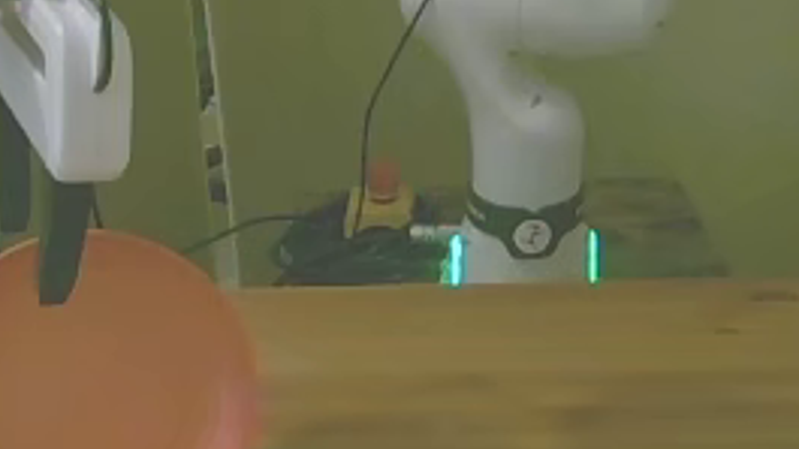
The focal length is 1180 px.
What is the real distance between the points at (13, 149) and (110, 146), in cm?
15.5
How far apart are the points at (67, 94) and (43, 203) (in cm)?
8.9
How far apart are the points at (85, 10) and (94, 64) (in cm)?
2.5
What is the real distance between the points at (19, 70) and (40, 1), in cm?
5.4
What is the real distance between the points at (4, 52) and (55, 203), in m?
0.08
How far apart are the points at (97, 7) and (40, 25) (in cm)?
3.7
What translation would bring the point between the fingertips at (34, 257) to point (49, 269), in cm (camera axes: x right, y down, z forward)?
2.2, 1.1, -5.1
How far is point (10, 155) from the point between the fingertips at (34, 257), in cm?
6.1
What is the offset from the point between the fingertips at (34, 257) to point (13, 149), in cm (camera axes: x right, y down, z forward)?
-1.2, -6.3, -0.1
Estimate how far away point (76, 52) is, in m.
0.53
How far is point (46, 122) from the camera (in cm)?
55.5
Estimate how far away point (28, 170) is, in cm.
69.3
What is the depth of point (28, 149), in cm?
68.6
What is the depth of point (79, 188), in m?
0.60
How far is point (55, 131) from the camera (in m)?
0.54
